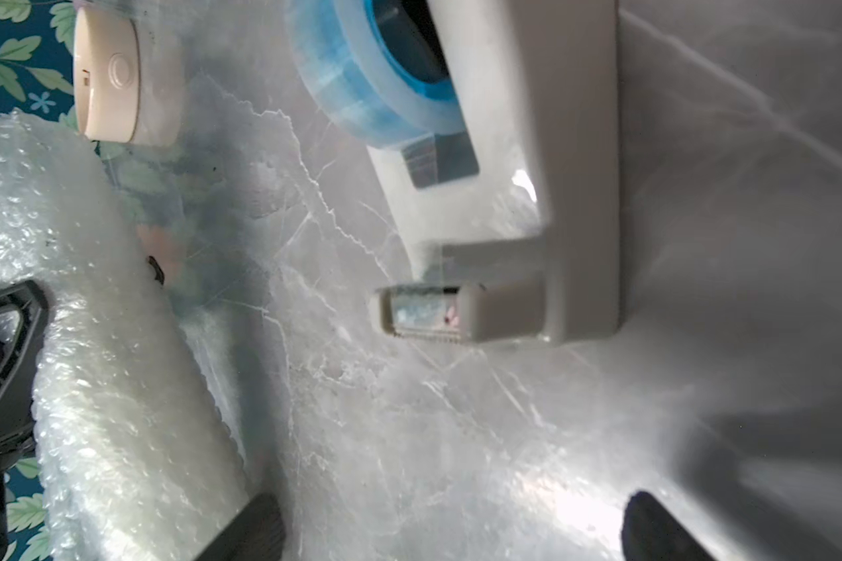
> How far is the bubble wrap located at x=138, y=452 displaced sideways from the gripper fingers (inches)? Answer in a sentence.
Taken left-right from the claw, the bubble wrap located at x=138, y=452 is located 5.4 in left.
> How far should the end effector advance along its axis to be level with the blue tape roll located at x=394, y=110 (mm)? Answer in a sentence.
Along the tool axis, the blue tape roll located at x=394, y=110 sits beyond the tool tip by 30 mm.
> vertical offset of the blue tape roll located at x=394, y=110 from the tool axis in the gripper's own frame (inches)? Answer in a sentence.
The up/down move of the end effector in its own frame that lines it up with the blue tape roll located at x=394, y=110 is 2.9 in up.
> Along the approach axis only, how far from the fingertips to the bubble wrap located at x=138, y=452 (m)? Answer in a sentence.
Projected onto the approach axis, the distance from the fingertips to the bubble wrap located at x=138, y=452 comes to 0.083 m.
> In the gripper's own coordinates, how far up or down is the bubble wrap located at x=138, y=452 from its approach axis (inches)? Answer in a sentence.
The gripper's vertical error to the bubble wrap located at x=138, y=452, expressed in its own frame, is 2.9 in down.
